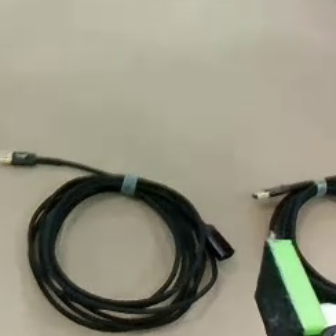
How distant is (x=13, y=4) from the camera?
1.895ft

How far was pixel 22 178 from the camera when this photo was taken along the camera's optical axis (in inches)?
17.28

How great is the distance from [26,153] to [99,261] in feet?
0.405

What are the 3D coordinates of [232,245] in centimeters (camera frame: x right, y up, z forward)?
(5.7, -6.9, 43.5)

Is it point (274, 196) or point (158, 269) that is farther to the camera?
point (274, 196)

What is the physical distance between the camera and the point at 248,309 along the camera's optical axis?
1.327 ft

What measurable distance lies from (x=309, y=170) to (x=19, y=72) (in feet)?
1.053

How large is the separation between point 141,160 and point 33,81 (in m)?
0.147

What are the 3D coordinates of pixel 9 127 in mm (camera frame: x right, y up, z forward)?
(-154, 39, 468)

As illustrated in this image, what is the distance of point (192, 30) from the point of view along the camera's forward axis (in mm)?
597

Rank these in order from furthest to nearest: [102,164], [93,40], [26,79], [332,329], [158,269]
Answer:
[93,40], [26,79], [102,164], [158,269], [332,329]

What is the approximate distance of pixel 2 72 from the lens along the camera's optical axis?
1.670 ft

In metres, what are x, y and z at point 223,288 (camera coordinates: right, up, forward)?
(0.048, -0.101, 0.412)

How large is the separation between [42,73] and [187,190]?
0.667 ft

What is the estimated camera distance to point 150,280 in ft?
1.329

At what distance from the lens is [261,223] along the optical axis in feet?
1.489

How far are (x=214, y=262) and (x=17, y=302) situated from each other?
164 mm

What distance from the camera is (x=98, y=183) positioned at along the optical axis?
1.424 feet

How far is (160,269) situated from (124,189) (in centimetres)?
7.8

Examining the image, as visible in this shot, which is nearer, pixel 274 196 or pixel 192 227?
pixel 192 227

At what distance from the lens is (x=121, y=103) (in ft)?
1.667

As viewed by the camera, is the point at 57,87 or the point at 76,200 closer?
the point at 76,200

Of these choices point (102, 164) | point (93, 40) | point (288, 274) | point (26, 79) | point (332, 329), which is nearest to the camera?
point (332, 329)
